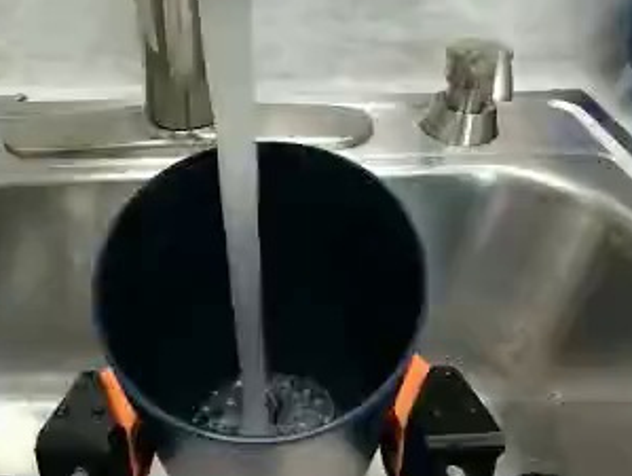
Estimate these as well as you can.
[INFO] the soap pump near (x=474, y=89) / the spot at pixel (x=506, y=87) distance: 3 cm
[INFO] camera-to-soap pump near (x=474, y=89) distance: 33 cm
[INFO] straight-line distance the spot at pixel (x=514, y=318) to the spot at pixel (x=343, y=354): 21 cm
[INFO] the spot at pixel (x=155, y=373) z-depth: 15 cm
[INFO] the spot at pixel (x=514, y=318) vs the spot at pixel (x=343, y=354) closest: the spot at pixel (x=343, y=354)
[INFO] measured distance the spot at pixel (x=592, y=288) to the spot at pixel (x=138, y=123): 30 cm
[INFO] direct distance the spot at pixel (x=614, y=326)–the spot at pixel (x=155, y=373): 25 cm
